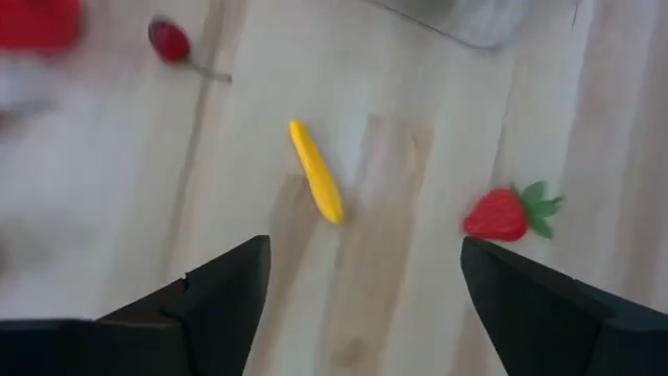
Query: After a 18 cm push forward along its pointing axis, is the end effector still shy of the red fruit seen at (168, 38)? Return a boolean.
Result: False
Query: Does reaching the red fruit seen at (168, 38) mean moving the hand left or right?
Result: left
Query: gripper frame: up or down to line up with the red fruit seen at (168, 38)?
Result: up
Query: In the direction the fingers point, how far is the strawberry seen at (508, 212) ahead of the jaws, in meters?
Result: 0.080
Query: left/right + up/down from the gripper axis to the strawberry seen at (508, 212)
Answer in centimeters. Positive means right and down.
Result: 8.7, 2.1
